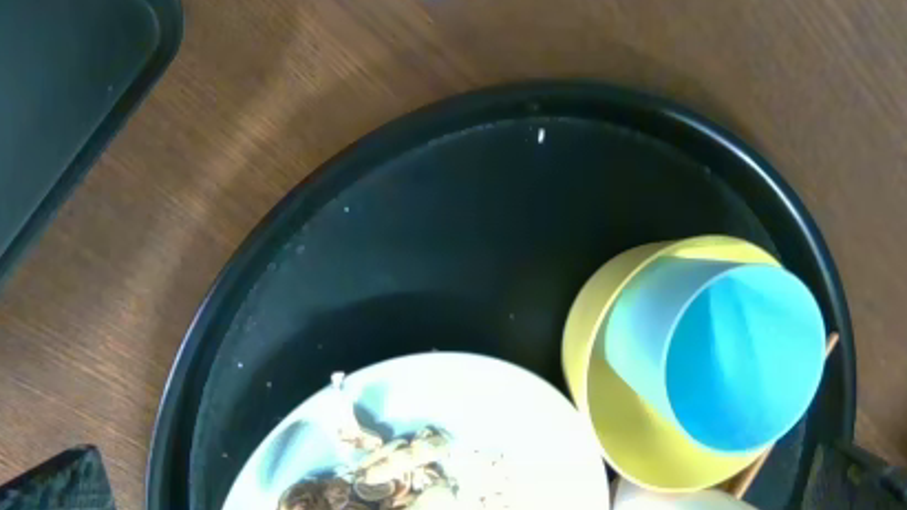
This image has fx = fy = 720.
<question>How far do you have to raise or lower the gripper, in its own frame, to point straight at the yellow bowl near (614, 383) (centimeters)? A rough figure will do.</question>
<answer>Down 13 cm.</answer>
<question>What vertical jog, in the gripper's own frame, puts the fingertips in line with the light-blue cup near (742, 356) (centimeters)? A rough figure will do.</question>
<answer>Down 12 cm.</answer>
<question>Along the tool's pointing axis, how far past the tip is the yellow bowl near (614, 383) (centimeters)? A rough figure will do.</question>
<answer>~19 cm.</answer>
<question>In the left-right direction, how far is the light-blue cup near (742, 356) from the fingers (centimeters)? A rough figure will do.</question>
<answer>Right 12 cm.</answer>
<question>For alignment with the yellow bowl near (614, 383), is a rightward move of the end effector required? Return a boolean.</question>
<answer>True</answer>
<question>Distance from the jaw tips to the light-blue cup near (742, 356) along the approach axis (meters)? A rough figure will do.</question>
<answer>~0.19 m.</answer>
